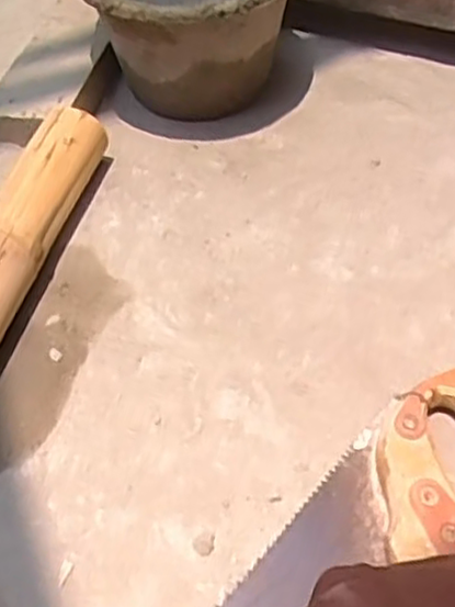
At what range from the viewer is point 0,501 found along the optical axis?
0.566 m

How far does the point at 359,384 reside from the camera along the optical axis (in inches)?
23.83

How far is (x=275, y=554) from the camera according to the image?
0.522m

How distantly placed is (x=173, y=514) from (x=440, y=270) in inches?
12.08

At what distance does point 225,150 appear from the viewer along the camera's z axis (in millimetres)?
776

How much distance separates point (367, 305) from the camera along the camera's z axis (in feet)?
2.134

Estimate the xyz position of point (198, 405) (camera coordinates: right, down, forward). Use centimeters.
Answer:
(-2.2, 7.8, 60.5)

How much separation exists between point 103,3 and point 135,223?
204mm

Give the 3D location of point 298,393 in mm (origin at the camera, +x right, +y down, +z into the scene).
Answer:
(55, 69, 606)

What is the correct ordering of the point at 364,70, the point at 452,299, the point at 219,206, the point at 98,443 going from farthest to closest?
the point at 364,70
the point at 219,206
the point at 452,299
the point at 98,443

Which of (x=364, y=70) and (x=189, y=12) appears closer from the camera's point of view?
(x=189, y=12)

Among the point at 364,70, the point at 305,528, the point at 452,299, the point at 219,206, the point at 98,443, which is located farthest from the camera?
the point at 364,70

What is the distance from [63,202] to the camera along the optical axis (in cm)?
68.8

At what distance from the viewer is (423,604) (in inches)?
11.17

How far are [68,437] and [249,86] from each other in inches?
15.76

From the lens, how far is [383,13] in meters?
0.826

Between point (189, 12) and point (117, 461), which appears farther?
point (189, 12)

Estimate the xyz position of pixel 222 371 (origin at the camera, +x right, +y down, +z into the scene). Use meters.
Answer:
(-0.004, 0.053, 0.621)

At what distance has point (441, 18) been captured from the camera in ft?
2.631

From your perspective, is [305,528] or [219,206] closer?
[305,528]

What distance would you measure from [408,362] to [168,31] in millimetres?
358

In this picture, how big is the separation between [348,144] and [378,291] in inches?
7.43

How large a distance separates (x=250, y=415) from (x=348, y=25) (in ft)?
1.614
